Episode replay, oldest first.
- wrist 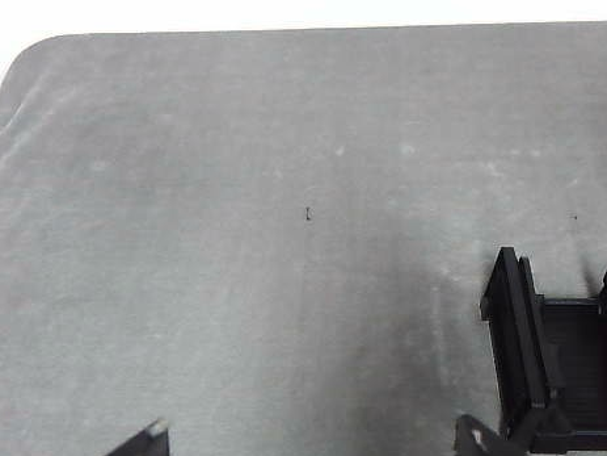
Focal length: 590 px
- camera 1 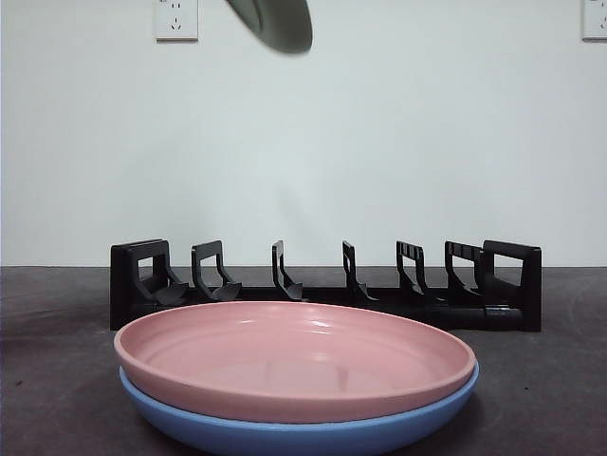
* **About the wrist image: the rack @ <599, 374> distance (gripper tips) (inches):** 15
